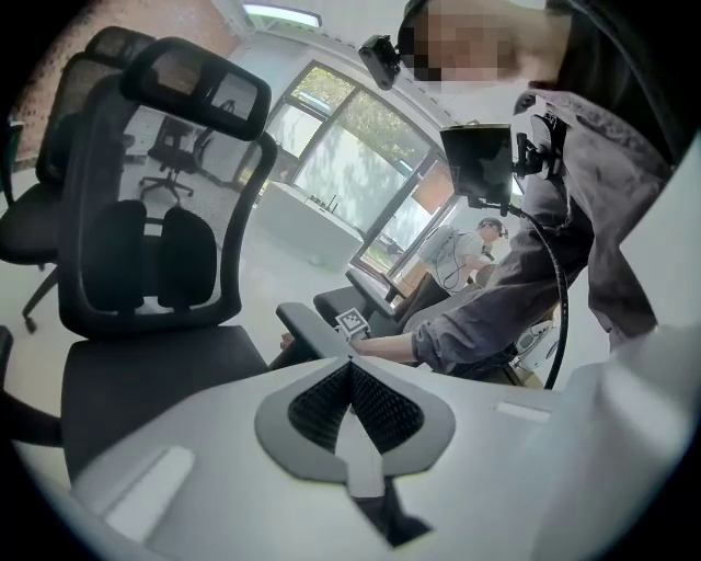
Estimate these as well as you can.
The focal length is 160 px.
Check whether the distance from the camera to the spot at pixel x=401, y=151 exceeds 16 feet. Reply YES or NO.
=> NO
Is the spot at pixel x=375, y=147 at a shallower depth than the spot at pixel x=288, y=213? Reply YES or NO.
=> NO
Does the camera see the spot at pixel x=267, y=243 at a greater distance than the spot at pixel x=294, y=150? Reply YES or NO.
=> NO
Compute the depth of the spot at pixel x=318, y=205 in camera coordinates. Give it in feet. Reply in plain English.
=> 8.4 feet or so.
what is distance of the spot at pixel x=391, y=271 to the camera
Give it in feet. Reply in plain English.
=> Looks like 10.7 feet.
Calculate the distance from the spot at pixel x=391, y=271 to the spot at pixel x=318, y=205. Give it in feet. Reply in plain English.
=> Roughly 6.1 feet.
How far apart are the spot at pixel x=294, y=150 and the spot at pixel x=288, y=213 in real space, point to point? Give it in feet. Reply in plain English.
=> Approximately 4.3 feet.
